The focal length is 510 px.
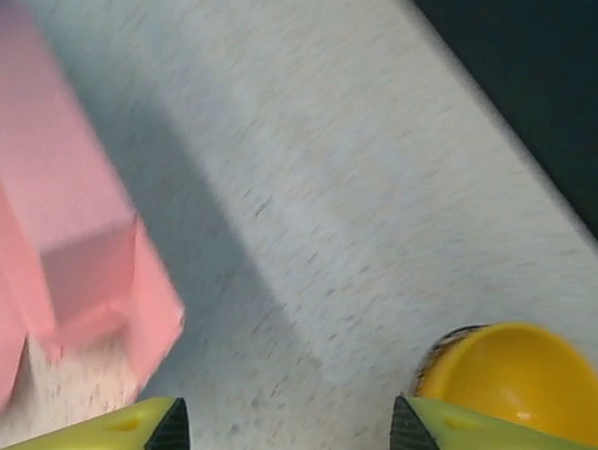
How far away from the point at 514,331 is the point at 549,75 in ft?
0.878

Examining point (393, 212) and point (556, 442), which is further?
point (393, 212)

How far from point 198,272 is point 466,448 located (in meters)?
0.240

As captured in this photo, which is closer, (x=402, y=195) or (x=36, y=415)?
(x=36, y=415)

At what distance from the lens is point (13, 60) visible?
7.88 inches

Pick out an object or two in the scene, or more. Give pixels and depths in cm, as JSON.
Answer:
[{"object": "yellow bowl", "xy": [521, 392], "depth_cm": 27.5}]

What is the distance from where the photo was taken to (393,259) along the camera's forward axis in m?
0.350

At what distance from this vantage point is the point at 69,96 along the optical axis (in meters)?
0.203

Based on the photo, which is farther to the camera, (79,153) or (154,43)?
(154,43)

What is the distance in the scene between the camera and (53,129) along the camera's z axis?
193 millimetres

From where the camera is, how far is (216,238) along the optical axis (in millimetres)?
309

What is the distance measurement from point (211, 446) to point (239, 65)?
0.874 ft

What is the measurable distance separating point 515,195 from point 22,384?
1.243 feet

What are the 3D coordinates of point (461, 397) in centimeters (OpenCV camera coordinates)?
(8.7, 9.2, 27.0)

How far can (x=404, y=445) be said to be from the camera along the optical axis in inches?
3.34

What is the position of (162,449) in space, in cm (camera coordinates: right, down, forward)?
(-2.1, 3.4, 7.4)

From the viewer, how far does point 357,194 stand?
365 mm

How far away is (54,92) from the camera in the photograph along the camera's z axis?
7.89 inches
